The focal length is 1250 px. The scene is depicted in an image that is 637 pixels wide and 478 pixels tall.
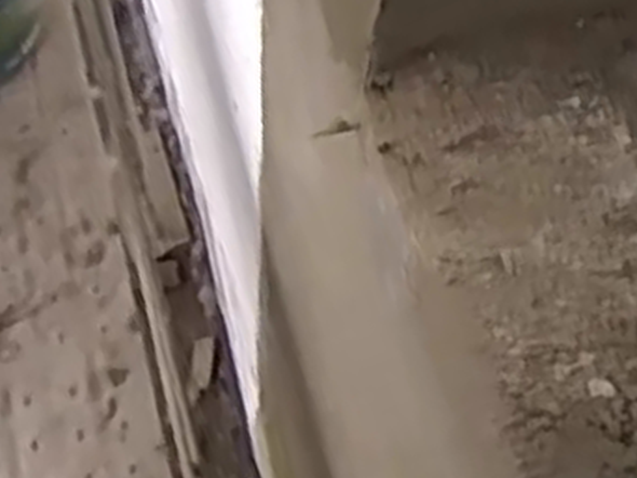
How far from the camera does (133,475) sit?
159.9cm

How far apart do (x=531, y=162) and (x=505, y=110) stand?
4.1 cm

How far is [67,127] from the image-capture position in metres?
1.76

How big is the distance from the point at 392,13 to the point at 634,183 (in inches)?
7.82

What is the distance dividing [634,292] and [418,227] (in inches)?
5.80

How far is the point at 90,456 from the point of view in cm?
160.9

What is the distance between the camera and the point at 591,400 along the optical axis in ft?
2.63

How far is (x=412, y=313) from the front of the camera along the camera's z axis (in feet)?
2.98

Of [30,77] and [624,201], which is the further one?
[30,77]

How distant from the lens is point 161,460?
160.7cm

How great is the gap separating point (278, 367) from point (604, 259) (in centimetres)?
125.3

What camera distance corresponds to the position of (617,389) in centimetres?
80.9

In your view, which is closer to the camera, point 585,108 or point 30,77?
point 585,108

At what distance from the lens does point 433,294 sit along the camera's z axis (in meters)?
0.87

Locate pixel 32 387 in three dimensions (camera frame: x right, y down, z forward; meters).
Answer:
(-0.382, 0.200, 1.652)

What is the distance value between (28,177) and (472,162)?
3.376 feet

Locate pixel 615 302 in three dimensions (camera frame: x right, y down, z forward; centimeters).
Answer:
(19.1, 4.1, 83.3)

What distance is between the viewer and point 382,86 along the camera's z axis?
908 mm

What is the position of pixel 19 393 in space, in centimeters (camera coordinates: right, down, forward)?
(-39.8, 20.7, 164.5)

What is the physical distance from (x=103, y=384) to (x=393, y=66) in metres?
0.90
